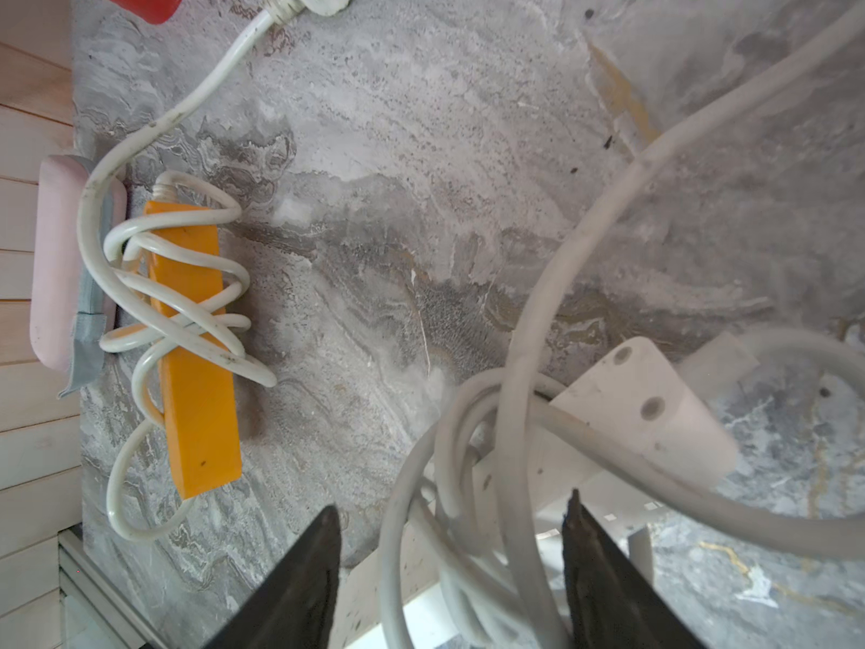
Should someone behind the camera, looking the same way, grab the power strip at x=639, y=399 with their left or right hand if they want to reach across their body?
left

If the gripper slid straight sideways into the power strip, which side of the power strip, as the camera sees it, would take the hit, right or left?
left

